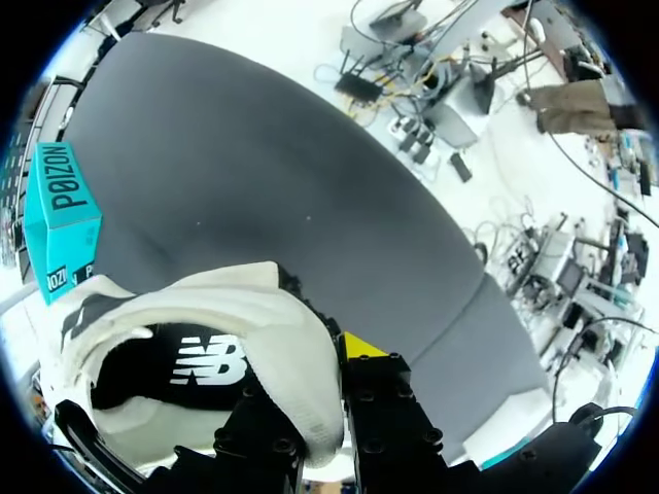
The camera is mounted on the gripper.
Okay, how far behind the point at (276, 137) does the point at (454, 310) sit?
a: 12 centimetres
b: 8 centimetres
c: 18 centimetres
b

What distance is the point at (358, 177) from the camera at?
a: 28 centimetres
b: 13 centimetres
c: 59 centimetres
a

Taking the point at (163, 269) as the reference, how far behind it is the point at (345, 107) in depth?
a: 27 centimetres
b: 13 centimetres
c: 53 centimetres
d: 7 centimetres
c

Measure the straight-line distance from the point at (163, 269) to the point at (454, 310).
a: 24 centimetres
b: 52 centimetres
b

